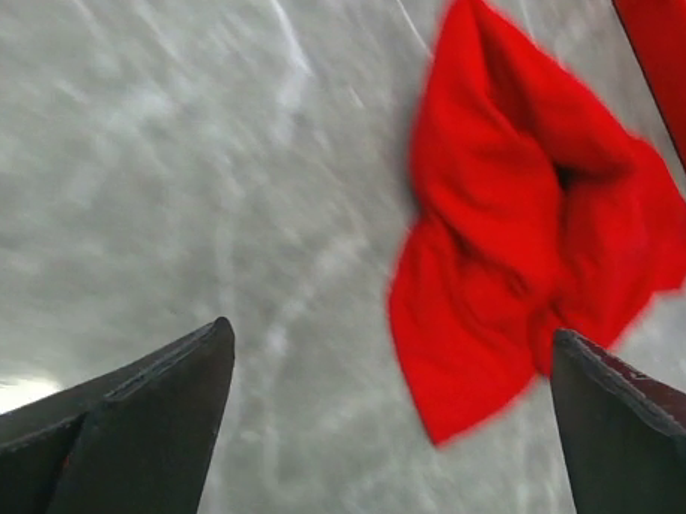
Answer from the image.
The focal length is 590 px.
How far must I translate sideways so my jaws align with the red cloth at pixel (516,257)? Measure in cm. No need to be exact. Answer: Right by 7 centimeters
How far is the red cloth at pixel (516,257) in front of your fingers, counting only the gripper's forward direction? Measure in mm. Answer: 163 millimeters
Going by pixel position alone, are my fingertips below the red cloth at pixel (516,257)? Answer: Yes
